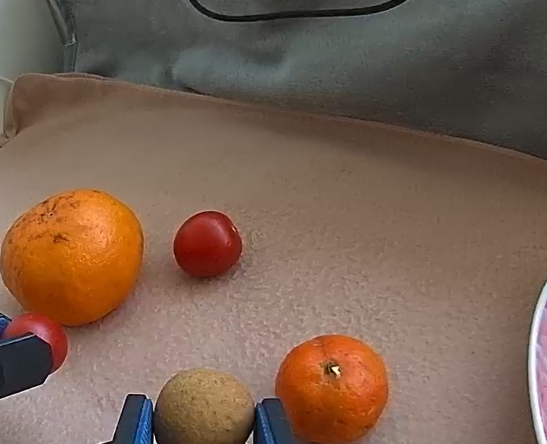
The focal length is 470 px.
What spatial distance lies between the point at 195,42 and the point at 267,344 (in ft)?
0.800

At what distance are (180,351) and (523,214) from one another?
0.195 metres

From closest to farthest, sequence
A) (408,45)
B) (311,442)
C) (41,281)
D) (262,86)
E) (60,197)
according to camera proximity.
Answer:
(311,442)
(41,281)
(60,197)
(408,45)
(262,86)

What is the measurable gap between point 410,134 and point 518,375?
162 millimetres

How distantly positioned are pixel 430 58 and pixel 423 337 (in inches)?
5.81

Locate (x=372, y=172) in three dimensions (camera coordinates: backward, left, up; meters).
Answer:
(-0.274, -0.059, 0.030)

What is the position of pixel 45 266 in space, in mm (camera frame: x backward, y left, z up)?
(-185, 98, -17)

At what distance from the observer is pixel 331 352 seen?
0.156 meters

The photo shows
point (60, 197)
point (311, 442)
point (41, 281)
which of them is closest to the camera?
point (311, 442)

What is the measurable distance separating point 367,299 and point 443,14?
15.6cm

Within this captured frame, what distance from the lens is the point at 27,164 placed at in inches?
13.25

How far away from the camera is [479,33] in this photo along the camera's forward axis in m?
0.214

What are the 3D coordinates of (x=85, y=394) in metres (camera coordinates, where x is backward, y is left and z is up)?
(-0.182, 0.081, -0.074)

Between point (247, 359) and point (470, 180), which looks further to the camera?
point (470, 180)

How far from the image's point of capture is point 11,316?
0.716 feet

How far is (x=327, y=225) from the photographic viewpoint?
0.245m

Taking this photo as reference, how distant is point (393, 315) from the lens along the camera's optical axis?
0.199 meters

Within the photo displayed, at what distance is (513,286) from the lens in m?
0.202

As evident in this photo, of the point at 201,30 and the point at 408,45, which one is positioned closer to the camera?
the point at 408,45

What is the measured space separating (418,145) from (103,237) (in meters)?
0.192

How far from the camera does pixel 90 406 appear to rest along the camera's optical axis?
17.7 cm

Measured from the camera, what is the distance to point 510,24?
0.202m
